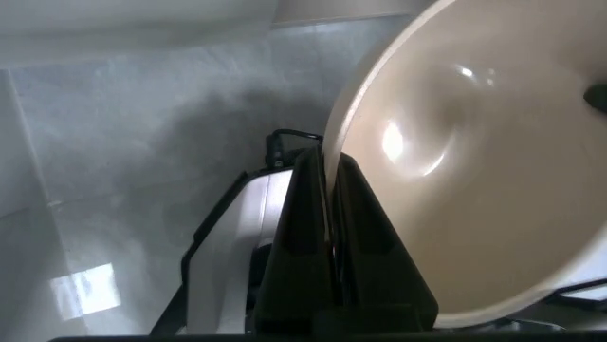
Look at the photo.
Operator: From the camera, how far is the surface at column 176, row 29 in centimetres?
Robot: roughly 38.0 centimeters
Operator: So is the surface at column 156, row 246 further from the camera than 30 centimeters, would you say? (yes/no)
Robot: yes
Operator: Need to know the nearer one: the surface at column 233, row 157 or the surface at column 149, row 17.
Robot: the surface at column 149, row 17
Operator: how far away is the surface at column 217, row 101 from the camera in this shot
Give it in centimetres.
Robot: roughly 59.8 centimeters
